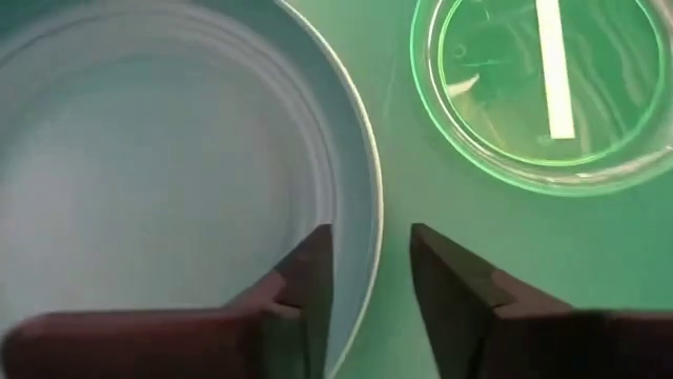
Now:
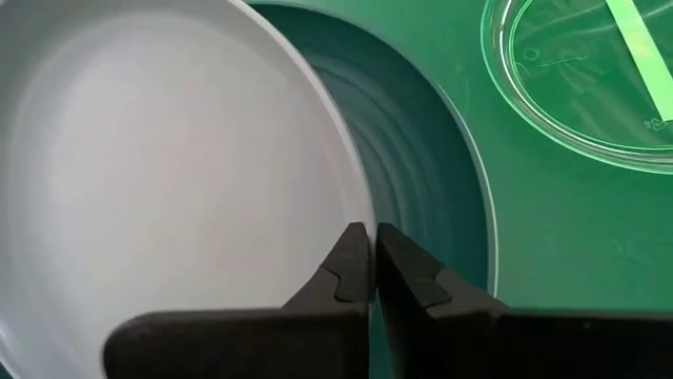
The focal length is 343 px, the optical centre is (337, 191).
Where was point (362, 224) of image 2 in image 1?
on the gripper
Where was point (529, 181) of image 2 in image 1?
[430, 181]
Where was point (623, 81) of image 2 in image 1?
[530, 93]
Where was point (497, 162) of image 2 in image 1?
[406, 160]
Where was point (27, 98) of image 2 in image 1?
out of view
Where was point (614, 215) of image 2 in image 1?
[493, 219]
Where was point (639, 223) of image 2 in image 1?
[510, 228]
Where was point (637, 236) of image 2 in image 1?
[506, 239]
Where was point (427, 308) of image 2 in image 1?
on the gripper
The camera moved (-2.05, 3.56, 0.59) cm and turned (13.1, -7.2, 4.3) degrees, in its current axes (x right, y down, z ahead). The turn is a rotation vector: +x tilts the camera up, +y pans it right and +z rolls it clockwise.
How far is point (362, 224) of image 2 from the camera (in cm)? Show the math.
In image 1: it moves with the camera, so can't triangulate
Depth ≈ 10.3 cm
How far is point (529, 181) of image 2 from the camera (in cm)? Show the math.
In image 1: (430, 181)
Lens distortion: small
Corrected for the turn = (430, 181) rotated by (-13.1, 7.2, -4.3) degrees = (482, 253)
Shift in y = 253 − 181 = 72 px
Pixels from centre = 253 − 191 = 62 px
Depth = (focal length × move down − pixels from centre × move ahead) / shift = (343 × 3.56 − 62 × 0.59) / 72 = (1221.08 − 36.58) / 72 = 1184.5 / 72 = 16.5 cm
